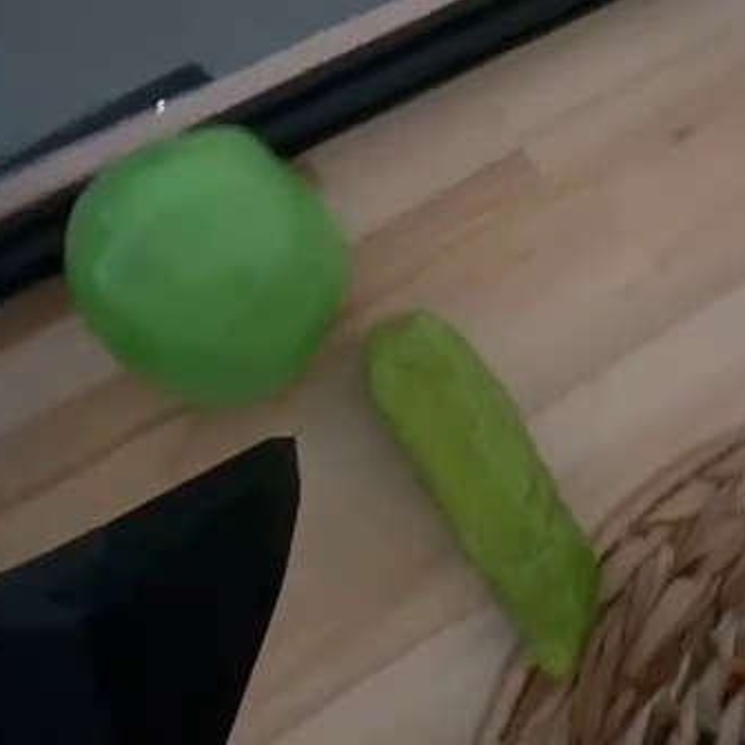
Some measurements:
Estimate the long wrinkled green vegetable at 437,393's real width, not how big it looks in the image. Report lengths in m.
It measures about 0.035 m.
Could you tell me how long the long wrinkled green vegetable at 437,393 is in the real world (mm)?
Best guess, 121 mm.
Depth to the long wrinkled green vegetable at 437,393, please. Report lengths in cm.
Around 23.4 cm.
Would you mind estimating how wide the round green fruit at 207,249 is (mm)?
About 78 mm.
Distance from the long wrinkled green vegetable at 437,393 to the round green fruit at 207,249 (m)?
Approximately 0.084 m.
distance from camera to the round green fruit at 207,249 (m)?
Estimated at 0.193 m.
